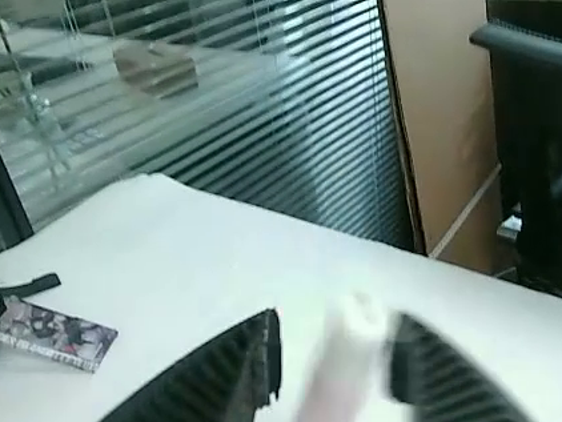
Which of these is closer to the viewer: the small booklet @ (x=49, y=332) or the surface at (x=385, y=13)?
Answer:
The nearer one is the small booklet @ (x=49, y=332).
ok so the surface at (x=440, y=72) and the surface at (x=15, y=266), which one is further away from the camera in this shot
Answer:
It's the surface at (x=440, y=72).
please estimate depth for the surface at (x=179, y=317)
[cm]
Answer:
That's 54.9cm.
